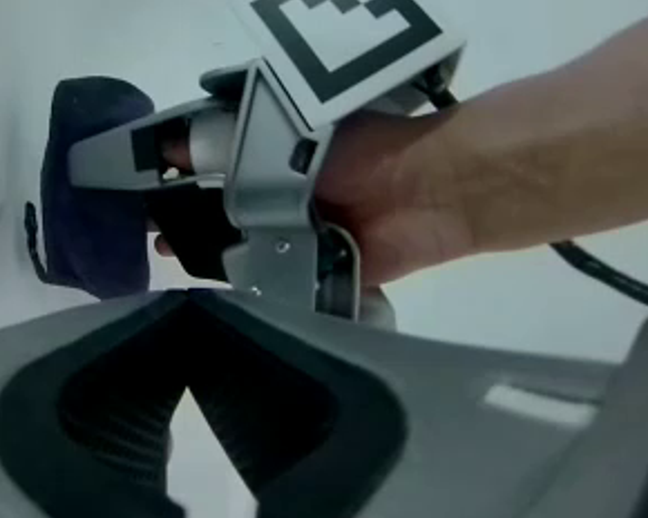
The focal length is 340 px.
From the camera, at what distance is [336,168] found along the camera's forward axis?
124 mm

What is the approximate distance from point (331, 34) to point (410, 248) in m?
0.084

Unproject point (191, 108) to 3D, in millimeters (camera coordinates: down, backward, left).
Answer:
(-59, -118, 51)

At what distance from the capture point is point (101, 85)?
0.153 metres

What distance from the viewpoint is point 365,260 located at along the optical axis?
144mm

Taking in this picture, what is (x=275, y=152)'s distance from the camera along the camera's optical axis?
106 millimetres

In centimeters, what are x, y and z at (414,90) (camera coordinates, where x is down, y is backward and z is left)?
(-6.5, -13.2, -4.1)

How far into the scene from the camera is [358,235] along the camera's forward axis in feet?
0.454

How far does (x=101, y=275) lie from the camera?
170 mm

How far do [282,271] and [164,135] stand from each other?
2.98 inches

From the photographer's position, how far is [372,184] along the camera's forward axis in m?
0.125

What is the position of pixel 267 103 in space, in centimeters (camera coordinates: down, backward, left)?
(-5.0, -10.3, 1.7)

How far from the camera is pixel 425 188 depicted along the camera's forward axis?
12.5cm

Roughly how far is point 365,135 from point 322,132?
2.5 centimetres

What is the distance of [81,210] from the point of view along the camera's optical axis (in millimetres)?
150
